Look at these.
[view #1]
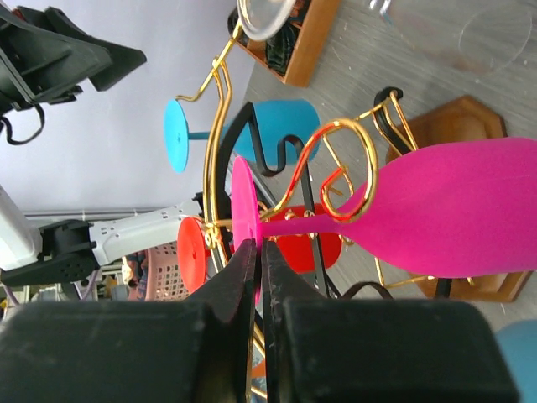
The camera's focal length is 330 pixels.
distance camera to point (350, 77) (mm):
499
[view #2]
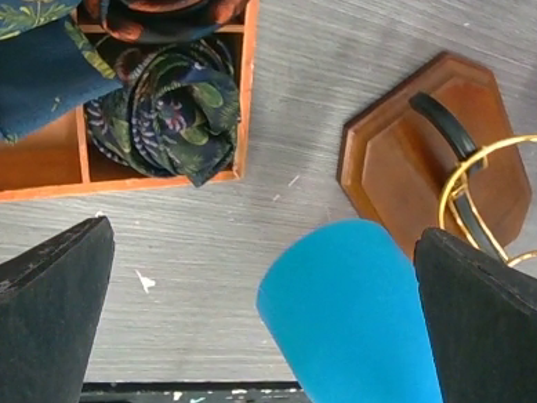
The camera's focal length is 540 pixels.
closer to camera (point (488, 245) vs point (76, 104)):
point (76, 104)
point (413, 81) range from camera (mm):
371
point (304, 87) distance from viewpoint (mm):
353
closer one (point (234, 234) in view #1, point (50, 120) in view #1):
point (234, 234) in view #1
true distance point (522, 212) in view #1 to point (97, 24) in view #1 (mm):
739
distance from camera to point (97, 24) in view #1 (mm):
629
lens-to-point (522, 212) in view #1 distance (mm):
155
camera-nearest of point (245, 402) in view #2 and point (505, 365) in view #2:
point (505, 365) in view #2
